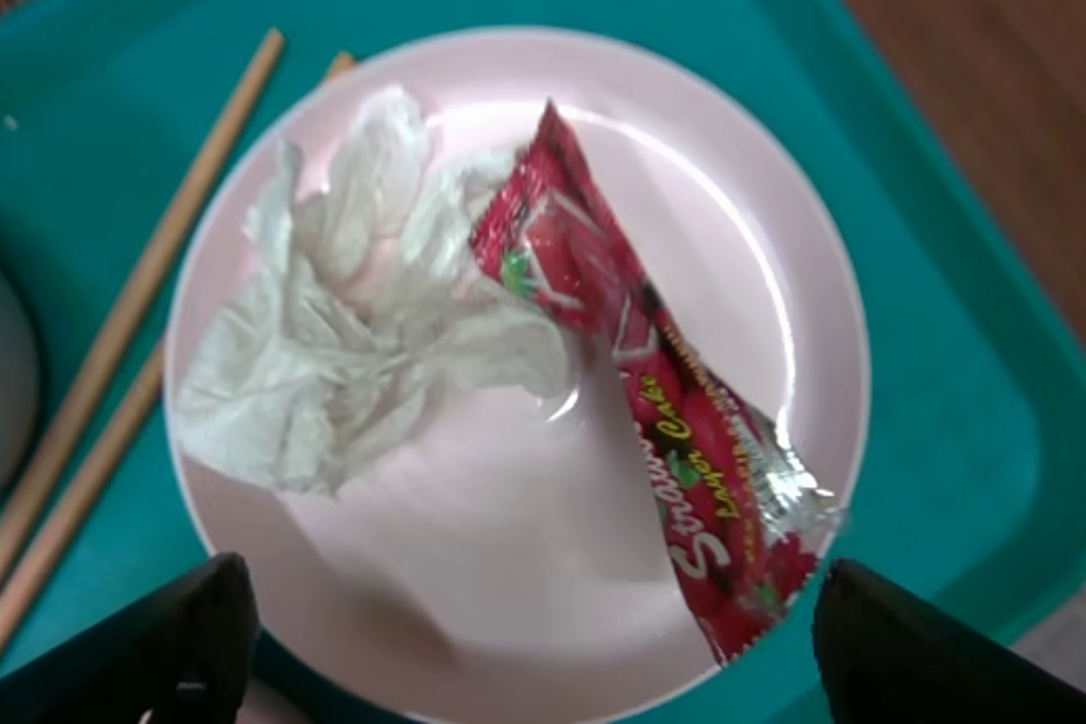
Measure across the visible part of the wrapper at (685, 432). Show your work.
Physical size: about 12.8 cm
Endpoints: (520, 159), (789, 603)
Apparent size = sqrt((789 - 520)^2 + (603 - 159)^2) = 519 px
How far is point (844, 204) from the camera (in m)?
0.210
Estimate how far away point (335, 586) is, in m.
0.184
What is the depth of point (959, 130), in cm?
21.7
